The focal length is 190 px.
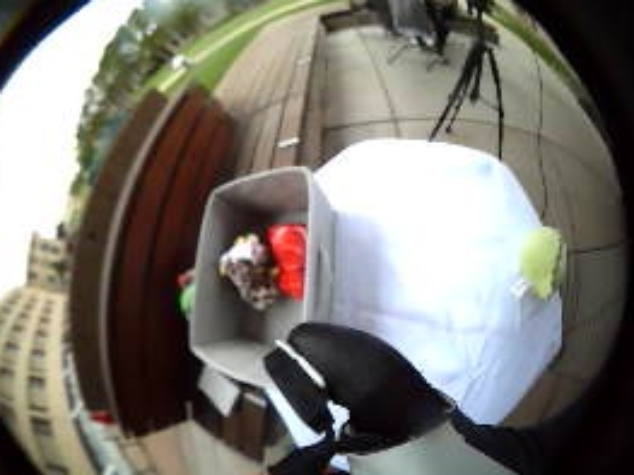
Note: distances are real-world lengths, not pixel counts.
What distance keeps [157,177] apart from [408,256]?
1.112m

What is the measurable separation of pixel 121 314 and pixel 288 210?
95.5 cm

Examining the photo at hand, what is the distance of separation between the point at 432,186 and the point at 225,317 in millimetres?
533

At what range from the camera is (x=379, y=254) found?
37.9 cm

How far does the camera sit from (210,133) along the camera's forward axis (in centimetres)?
97.9

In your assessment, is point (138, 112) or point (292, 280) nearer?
point (292, 280)

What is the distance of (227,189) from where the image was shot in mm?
361

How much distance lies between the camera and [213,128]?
989 mm

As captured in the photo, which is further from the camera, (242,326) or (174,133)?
(174,133)

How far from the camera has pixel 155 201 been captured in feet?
2.333

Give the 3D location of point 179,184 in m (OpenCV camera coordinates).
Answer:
(-0.745, -0.301, 0.824)

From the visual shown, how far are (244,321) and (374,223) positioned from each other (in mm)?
377

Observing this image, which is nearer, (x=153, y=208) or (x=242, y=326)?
(x=242, y=326)

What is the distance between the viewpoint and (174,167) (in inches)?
31.06

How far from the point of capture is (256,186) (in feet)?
1.201

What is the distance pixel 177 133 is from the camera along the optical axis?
30.66 inches

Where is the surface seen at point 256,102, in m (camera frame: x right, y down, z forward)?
(-0.393, -1.012, 1.135)

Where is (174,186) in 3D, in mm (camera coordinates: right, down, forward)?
(-760, -283, 801)

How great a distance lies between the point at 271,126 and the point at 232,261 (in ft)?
3.227

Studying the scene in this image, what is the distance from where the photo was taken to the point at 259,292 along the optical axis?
0.371 metres

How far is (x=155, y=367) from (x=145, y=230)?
777 mm
